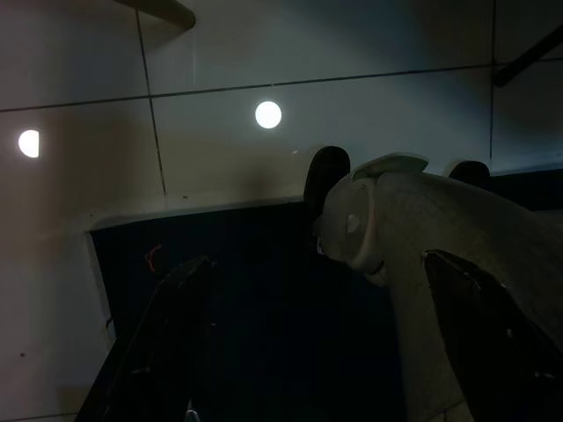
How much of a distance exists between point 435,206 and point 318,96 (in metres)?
0.470

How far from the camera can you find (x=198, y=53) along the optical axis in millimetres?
593

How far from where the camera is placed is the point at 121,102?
607 millimetres

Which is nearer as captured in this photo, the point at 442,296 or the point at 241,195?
the point at 442,296

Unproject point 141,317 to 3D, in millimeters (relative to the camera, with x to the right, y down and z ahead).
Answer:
(-32, 24, 79)

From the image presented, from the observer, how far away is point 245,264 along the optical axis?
25.90 inches

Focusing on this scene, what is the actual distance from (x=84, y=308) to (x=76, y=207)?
18.5cm

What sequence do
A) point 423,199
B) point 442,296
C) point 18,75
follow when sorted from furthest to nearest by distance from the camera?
point 18,75 → point 423,199 → point 442,296

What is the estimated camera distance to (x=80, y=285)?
0.643 m

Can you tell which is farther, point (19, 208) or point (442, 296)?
point (19, 208)

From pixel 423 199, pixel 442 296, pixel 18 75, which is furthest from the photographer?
pixel 18 75

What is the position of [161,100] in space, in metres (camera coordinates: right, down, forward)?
(-0.208, -0.185, 0.605)

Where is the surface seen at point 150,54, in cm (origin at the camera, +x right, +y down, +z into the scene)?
(-22.2, -26.0, 59.3)

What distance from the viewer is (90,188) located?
2.039 ft

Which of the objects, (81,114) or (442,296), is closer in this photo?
(442,296)

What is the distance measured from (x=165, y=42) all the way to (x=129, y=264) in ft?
1.266

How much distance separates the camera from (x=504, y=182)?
0.661 m

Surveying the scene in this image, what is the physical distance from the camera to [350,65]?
24.08 inches

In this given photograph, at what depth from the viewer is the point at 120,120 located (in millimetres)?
610

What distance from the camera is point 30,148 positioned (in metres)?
0.603

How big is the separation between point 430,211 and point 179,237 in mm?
527

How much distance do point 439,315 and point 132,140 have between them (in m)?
0.616

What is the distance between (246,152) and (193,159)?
0.305 ft
